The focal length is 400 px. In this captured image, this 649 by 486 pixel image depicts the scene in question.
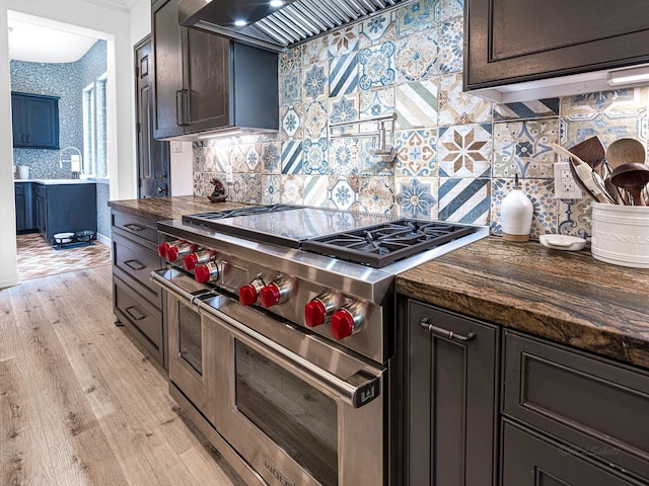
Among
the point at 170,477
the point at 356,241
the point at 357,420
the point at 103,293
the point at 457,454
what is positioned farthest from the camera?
the point at 103,293

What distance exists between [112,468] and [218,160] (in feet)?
6.38

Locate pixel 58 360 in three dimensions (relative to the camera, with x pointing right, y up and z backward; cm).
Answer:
(-159, -70, -241)

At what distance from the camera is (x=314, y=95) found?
2.02 meters

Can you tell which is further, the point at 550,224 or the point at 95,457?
the point at 95,457

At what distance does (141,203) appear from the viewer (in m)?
2.62

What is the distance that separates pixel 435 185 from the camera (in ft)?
5.10

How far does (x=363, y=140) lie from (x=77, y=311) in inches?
109

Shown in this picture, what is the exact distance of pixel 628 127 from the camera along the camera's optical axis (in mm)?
1086

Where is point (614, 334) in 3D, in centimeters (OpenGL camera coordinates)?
(43, -13, -59)

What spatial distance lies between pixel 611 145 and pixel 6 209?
15.0 feet

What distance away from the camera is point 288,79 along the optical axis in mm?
2188

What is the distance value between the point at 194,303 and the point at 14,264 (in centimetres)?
343

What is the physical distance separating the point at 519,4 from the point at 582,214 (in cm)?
62

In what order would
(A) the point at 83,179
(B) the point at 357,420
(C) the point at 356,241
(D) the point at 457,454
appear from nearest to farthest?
(D) the point at 457,454 → (B) the point at 357,420 → (C) the point at 356,241 → (A) the point at 83,179

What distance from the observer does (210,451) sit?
1.65 m

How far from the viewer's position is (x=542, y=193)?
128 cm

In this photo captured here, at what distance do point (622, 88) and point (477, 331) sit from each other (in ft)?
2.74

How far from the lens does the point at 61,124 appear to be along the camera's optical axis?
713 cm

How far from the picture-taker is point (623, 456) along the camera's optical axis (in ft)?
2.01

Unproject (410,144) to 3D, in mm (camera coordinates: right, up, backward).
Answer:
(344, 397, -1626)

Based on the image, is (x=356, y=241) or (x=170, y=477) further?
(x=170, y=477)

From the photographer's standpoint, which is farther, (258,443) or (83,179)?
(83,179)
